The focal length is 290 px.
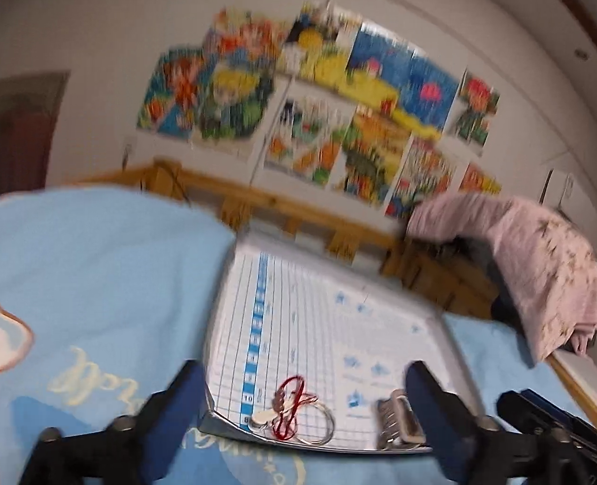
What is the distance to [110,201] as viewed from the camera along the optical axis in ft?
1.04

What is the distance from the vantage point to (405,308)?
44.2 cm

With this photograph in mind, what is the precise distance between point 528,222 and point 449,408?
2.608 feet

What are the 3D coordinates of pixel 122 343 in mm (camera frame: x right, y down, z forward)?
(-129, 68, 173)

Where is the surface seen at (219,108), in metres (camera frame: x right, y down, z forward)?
(-0.306, -0.534, 1.021)

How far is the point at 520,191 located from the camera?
1249 mm

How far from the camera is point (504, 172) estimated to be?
1.21 metres

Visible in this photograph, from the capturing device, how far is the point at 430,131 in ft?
3.68

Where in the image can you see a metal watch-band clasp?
(397, 423)

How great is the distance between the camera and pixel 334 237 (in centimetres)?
117.8

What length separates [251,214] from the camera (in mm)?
1130

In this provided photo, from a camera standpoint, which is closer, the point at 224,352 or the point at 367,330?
the point at 224,352

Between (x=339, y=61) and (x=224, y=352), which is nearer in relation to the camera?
(x=224, y=352)

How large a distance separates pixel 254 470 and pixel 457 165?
1387 millimetres

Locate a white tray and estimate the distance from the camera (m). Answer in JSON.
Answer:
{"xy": [451, 355], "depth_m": 0.381}

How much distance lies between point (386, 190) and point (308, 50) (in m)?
0.68

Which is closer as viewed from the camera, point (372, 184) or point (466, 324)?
point (466, 324)

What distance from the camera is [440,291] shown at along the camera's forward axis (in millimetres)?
979

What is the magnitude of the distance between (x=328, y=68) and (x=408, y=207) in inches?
27.24

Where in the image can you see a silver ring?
[332,429]
